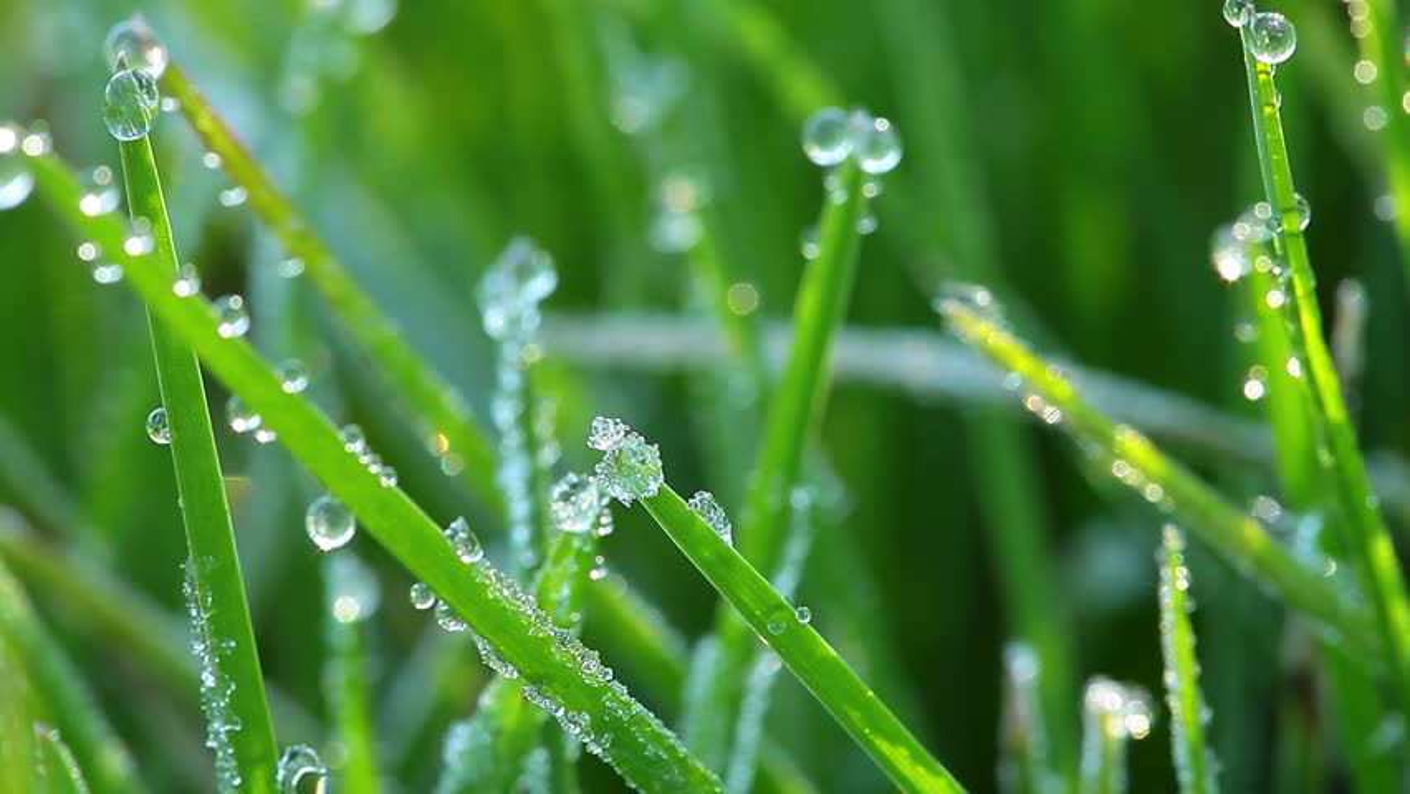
I need to know if the curved grass blade at (780, 457) is closer than 300 mm to the camera.
(A) Yes (B) No
A

Estimate how far from the lens the wet grass blade at (345, 295) is.
(A) 143 mm (B) 296 mm (C) 205 mm
A

Say the depth of pixel (965, 237).
(A) 189 mm (B) 1747 mm (C) 833 mm (D) 397 mm
A

